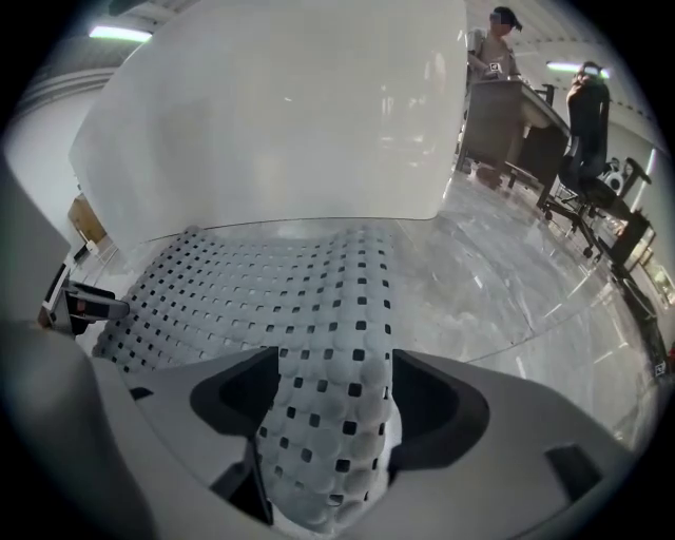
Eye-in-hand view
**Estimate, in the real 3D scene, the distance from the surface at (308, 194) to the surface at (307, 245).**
about 129 mm

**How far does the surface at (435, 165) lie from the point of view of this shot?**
about 277 mm

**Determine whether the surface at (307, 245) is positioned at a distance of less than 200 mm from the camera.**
no

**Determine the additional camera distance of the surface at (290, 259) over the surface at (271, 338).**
about 54 mm

